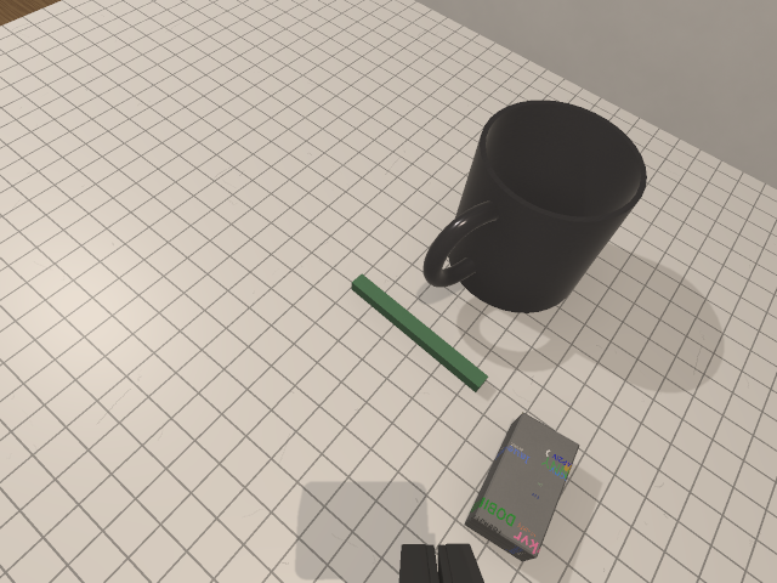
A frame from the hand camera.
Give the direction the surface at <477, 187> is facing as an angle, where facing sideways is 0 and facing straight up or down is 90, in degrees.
0 deg

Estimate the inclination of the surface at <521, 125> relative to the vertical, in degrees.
0 deg

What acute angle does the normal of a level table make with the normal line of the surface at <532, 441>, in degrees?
0 deg

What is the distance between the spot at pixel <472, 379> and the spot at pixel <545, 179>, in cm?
13.5 centimeters

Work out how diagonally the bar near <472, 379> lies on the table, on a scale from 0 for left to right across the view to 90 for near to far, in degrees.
42 deg

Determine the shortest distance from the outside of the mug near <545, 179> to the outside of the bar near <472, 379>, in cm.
2.1 centimeters

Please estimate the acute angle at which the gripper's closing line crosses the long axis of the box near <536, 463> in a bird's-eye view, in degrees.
59 deg

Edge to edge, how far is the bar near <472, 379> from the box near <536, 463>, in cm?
2.4 centimeters

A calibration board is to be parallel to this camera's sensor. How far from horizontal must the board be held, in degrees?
32 deg

